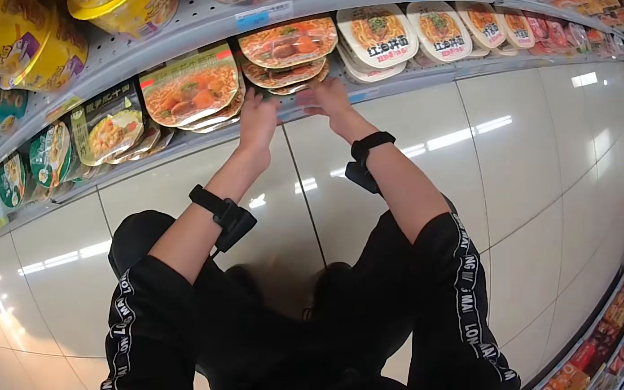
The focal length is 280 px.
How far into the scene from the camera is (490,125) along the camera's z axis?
152.01 inches

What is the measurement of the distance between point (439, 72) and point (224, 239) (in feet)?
2.183

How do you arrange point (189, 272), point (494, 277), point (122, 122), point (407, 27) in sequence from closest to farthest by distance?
point (189, 272)
point (122, 122)
point (407, 27)
point (494, 277)

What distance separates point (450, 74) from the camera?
64.3 centimetres

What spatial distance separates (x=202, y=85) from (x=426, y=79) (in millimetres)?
569

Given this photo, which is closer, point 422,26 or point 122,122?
point 122,122

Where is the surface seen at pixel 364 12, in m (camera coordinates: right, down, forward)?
(0.110, -0.341, 0.430)

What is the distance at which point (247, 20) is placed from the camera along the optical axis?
0.996ft

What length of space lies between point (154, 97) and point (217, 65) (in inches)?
4.34

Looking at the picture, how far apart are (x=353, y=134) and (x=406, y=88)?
34.7 cm

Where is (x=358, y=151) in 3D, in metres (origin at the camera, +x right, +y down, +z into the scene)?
(0.073, -0.066, 0.418)

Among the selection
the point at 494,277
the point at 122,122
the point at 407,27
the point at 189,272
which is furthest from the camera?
the point at 494,277

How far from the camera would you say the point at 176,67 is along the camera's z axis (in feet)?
1.151

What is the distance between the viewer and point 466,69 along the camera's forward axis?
64.5 cm

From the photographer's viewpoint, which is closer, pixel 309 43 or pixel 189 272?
pixel 189 272

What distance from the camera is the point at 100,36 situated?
0.856 ft

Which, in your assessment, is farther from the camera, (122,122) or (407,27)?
(407,27)

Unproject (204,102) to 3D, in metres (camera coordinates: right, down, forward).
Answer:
(-0.154, -0.134, 0.361)

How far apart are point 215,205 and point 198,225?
0.034 meters

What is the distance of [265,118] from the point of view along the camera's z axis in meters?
0.355

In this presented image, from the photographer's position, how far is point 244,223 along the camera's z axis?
0.385 meters

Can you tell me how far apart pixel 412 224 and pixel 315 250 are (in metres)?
0.449

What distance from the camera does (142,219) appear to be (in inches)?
13.69
